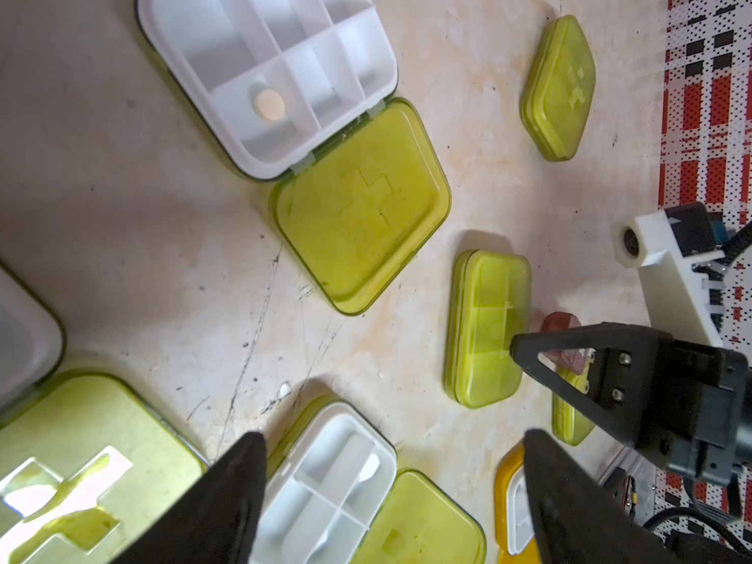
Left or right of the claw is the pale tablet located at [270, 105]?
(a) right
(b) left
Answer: (b)
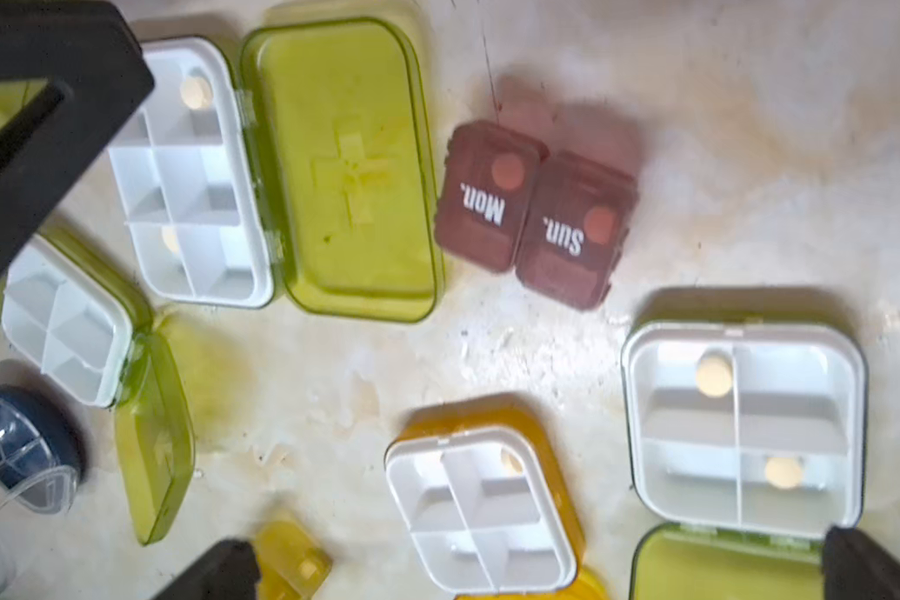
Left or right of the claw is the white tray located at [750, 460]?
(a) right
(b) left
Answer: (a)
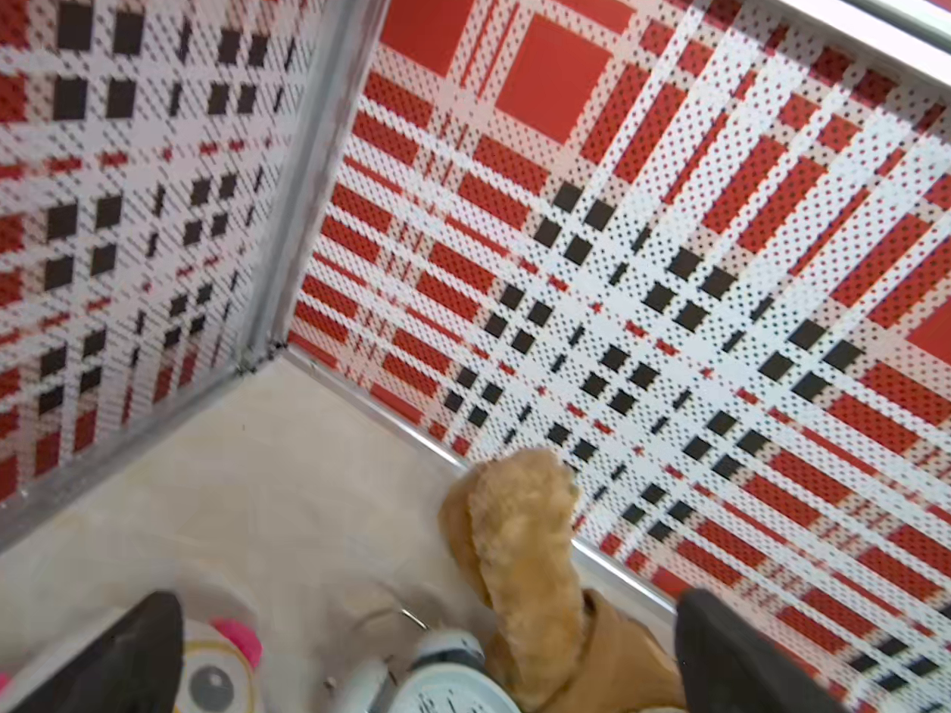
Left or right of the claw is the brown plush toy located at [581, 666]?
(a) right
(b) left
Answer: (a)
